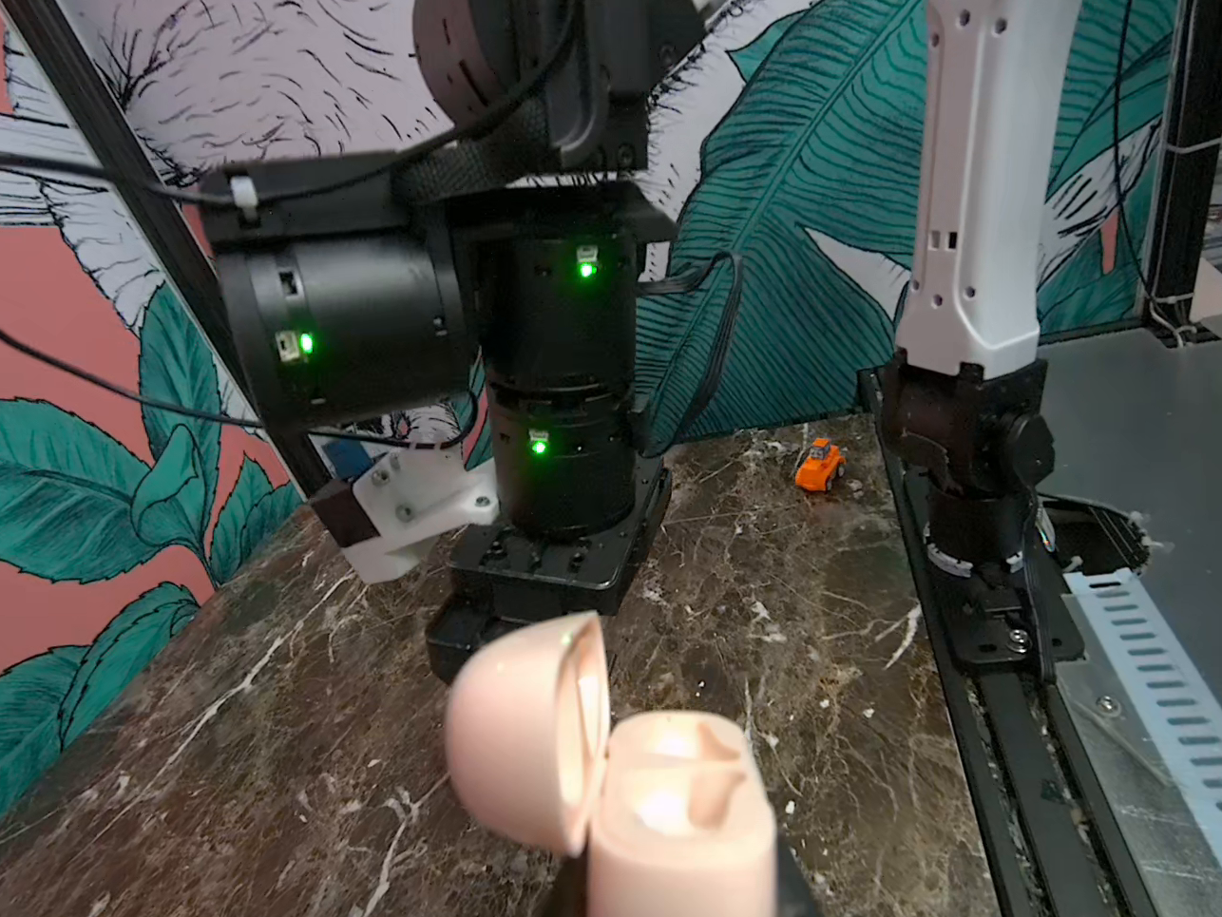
> With x set to the orange toy car at (819,466)'s center column, would img[:, x:] contain the lid at (534,736)'s center?
no
> If someone said the lid at (534,736) is nearer the camera than the orange toy car at (819,466), would they be right or wrong?
right
> If the photo is trimmed a little at a time from the bottom, which of the lid at (534,736) or the orange toy car at (819,466) gets cut off first?
the lid
